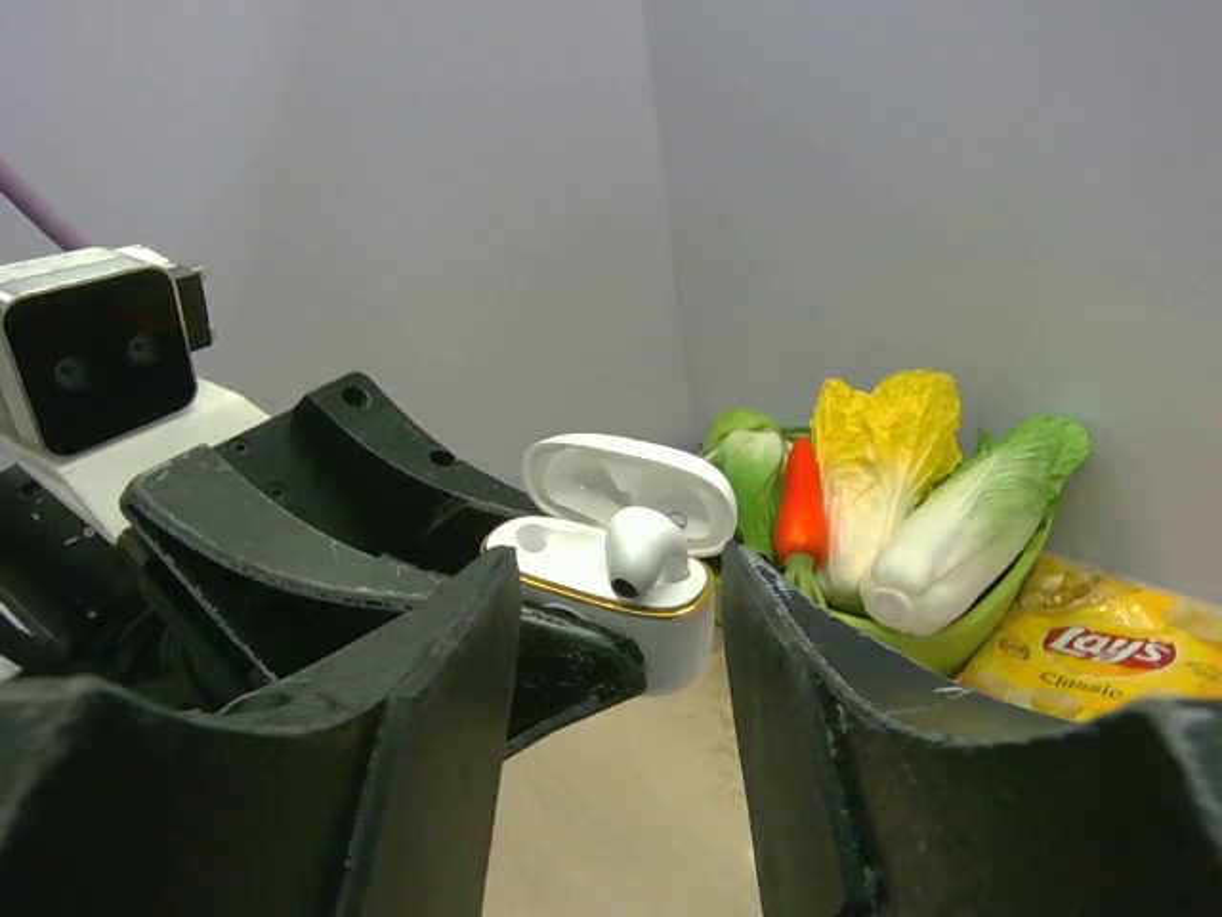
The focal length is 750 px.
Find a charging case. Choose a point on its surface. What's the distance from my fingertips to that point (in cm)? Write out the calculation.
Where the fingertips would meet: pixel (619, 560), depth ≈ 14.9 cm
Charging case: pixel (583, 476), depth ≈ 17.1 cm
Ahead = object depth − fingertip depth = 17.1 − 14.9 = 2.2 cm
Right of the fingertips ≈ -0.8 cm
Down from the fingertips ≈ -1.6 cm
Total distance = √(ahead² + right² + down²) = √(2.2² + (-0.8)² + (-1.6)²) = 2.8 cm
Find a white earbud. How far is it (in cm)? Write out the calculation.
Position in the image: (646, 545)
Edges: (647, 509), (647, 593)
Apparent span = 593 − 509 = 84 px
Real span ≈ 1.6 cm
Depth = focal length × real span ÷ apparent span = 750 × 1.6 ÷ 84 = 14.3 cm
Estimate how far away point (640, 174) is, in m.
0.927
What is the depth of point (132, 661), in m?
0.238
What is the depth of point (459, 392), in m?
0.844
